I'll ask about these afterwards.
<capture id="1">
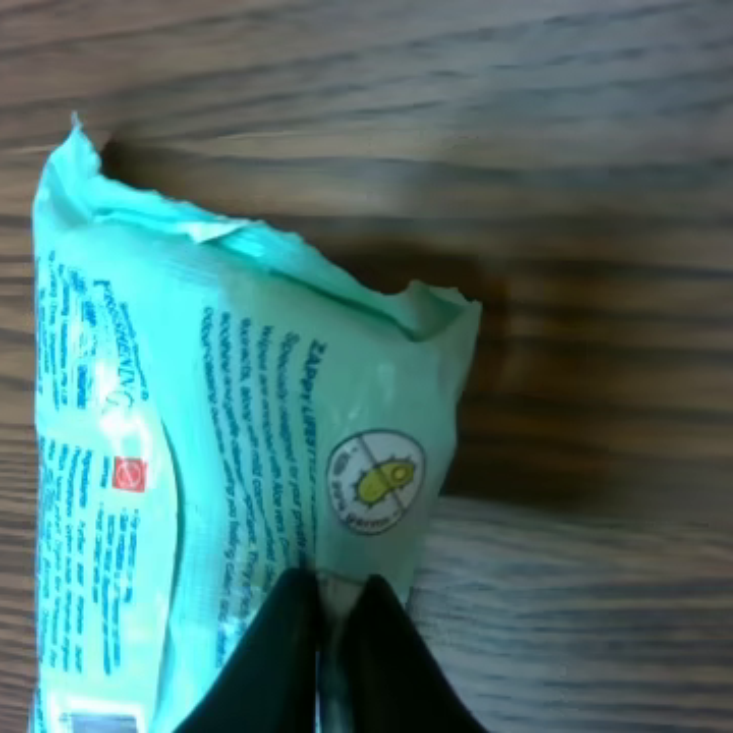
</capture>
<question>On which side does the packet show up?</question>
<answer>left</answer>
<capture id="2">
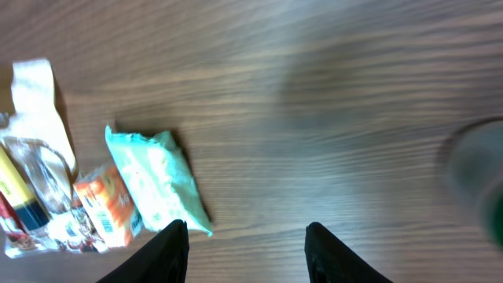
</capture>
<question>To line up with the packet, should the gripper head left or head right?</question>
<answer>left</answer>
